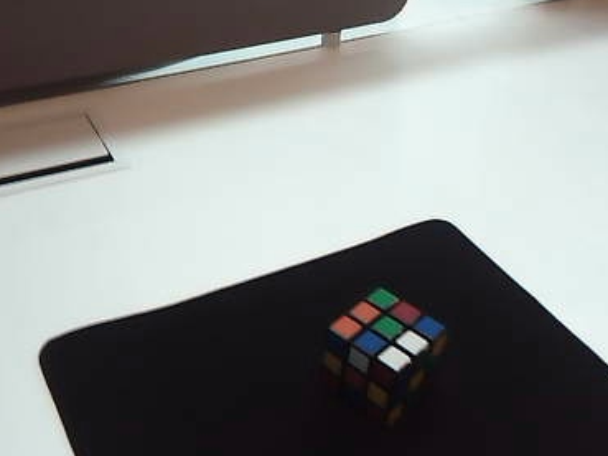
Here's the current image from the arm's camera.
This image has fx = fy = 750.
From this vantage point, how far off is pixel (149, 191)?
Somewhere near 68.3 cm.

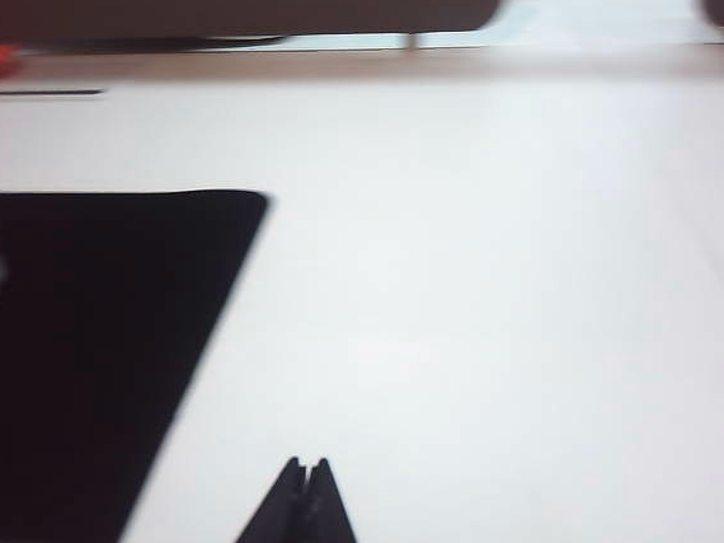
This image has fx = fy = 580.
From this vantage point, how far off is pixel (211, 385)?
Somewhere near 27.7 cm.

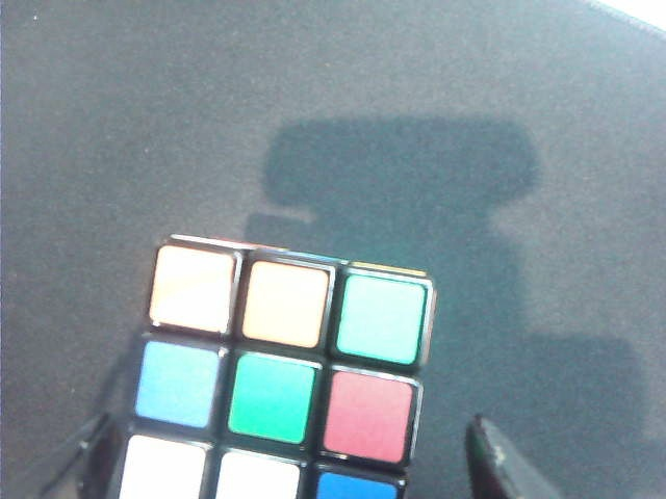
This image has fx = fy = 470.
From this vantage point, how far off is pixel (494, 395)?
Somewhere near 14.3 cm.

